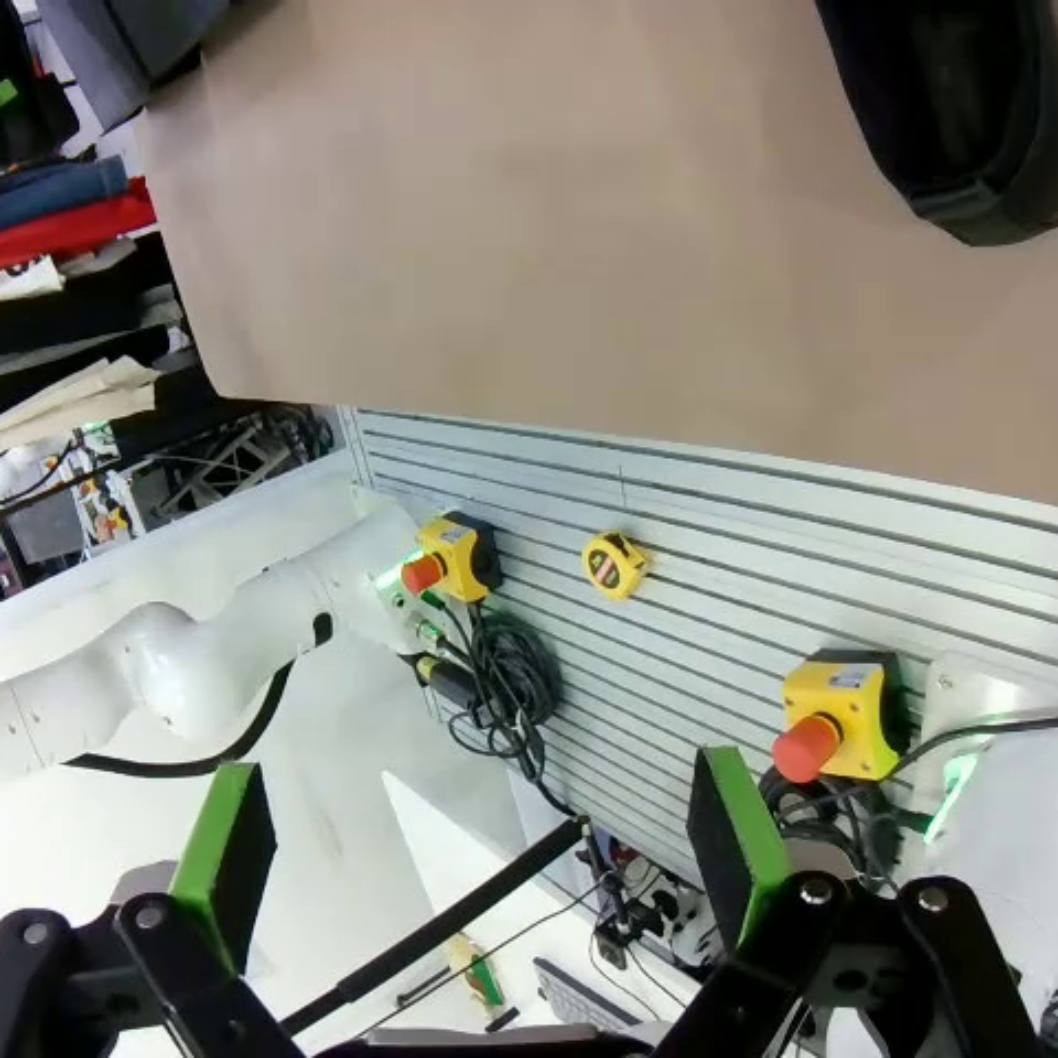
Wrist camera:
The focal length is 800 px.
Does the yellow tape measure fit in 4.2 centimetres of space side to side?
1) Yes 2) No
2) No
